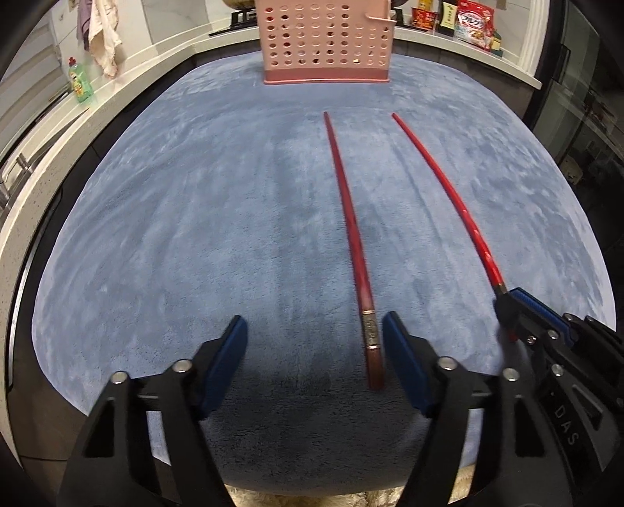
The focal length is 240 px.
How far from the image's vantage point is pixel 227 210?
157 mm

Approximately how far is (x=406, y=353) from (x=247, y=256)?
0.10 metres

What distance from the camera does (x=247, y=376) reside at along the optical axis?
105 mm

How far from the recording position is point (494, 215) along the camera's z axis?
6.01 inches

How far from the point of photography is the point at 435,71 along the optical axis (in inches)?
13.60

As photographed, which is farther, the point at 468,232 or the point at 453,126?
the point at 453,126

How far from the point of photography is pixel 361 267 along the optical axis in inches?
5.10

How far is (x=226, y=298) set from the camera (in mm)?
126

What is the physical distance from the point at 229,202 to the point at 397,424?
0.564ft

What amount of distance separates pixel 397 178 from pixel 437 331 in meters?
0.12

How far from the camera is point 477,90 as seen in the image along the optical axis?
0.31 meters

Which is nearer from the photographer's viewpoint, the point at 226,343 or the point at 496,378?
the point at 496,378

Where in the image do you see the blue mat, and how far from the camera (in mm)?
[195, 234], 148 mm

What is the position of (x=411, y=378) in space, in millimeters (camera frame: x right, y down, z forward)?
(37, 47, 76)

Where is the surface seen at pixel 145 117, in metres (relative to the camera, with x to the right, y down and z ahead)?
(-0.267, -0.217, 0.268)

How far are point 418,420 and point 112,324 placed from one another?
19.4cm

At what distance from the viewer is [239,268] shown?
0.14 meters
